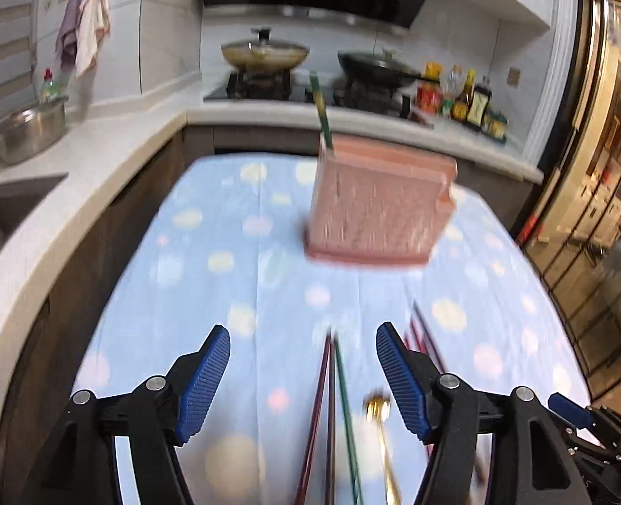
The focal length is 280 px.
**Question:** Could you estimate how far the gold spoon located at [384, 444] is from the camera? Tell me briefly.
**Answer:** The gold spoon located at [384, 444] is at a depth of 7.9 inches.

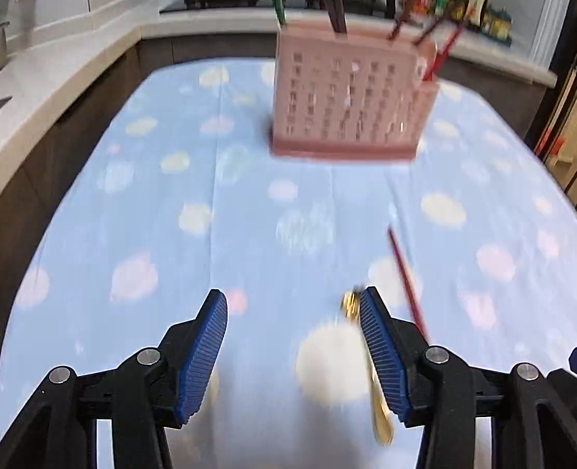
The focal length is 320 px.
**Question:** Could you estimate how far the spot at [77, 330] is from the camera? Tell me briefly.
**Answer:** The spot at [77, 330] is at a depth of 7.9 inches.

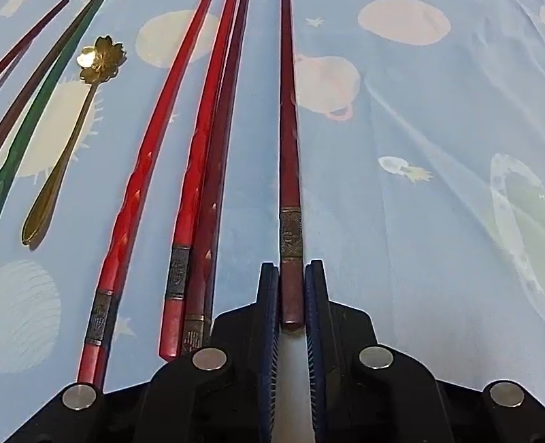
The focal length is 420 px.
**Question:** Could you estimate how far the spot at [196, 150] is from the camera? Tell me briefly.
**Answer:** The spot at [196, 150] is at a depth of 6.5 inches.

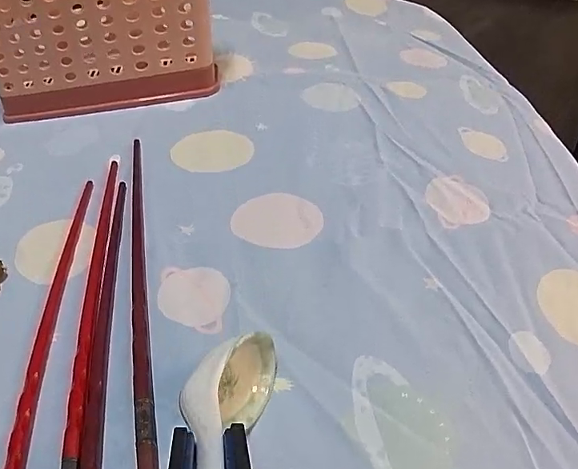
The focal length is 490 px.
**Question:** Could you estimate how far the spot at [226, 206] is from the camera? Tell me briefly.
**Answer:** The spot at [226, 206] is at a depth of 10.8 inches.

